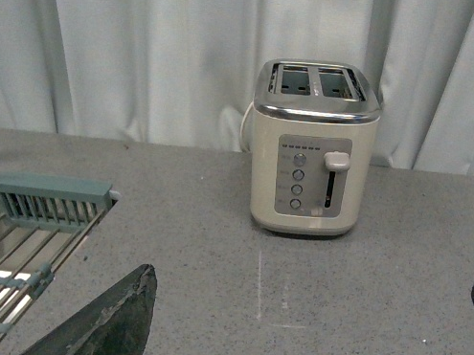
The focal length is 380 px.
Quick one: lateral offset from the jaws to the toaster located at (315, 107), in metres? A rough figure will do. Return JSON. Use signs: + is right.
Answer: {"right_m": 0.04}
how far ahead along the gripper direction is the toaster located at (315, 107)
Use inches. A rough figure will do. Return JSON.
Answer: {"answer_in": 14}
